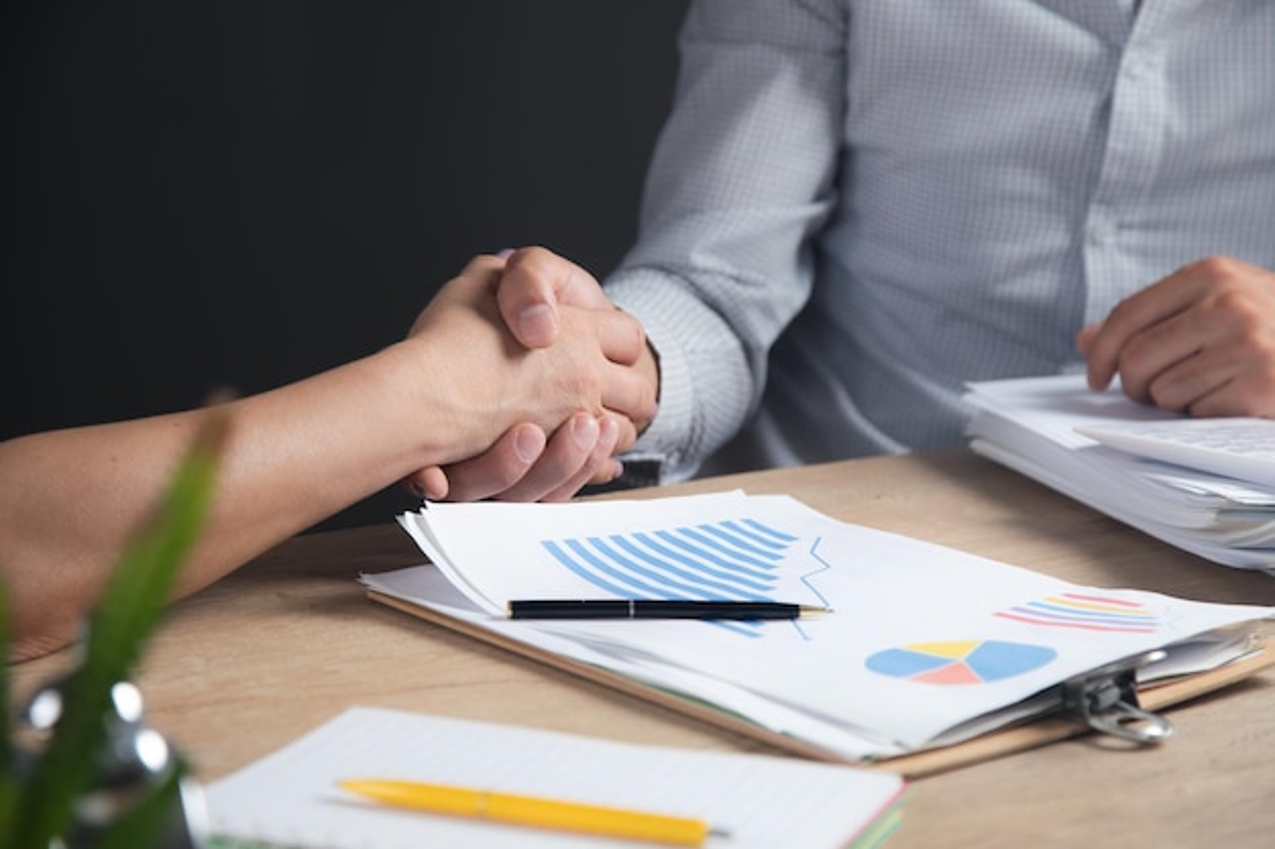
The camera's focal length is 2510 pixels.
Planning a pinch grasp on the binder clip @ [1117, 701]: how wide is it (centimeters)?
Answer:
4.6 cm.
